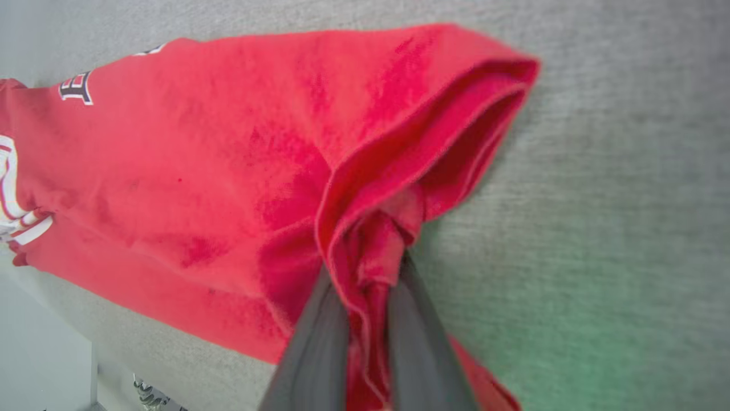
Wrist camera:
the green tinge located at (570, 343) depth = 0.074m.
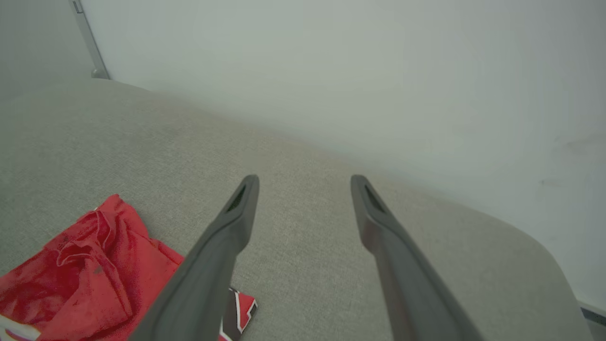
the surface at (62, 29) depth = 0.713m.
